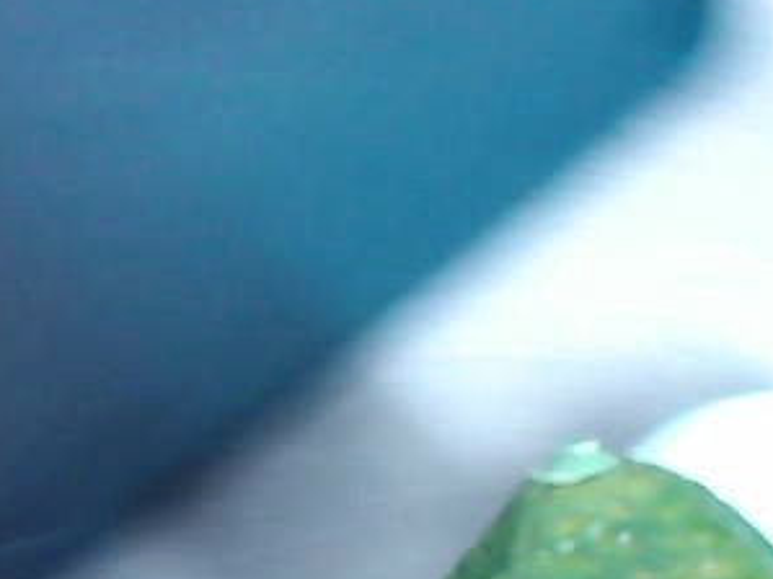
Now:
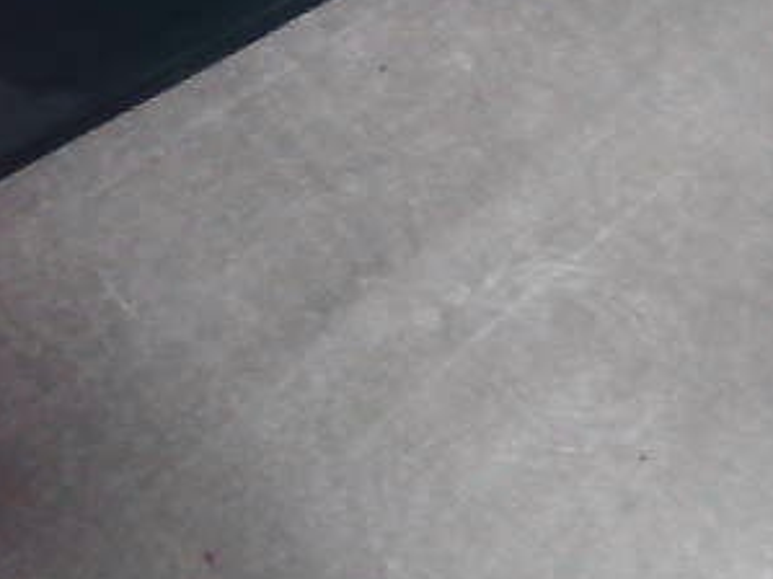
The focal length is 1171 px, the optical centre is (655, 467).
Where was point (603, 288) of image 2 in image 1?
out of view
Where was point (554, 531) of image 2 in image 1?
out of view
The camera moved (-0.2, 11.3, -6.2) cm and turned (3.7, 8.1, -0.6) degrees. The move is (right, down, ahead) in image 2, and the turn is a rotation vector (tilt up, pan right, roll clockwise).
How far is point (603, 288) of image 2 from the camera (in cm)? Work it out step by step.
Match in image 1: out of view, so can't triangulate
Depth by eye ≈ 36.5 cm
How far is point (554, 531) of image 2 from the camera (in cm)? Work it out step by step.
Match in image 1: out of view, so can't triangulate
Depth by eye ≈ 33.2 cm
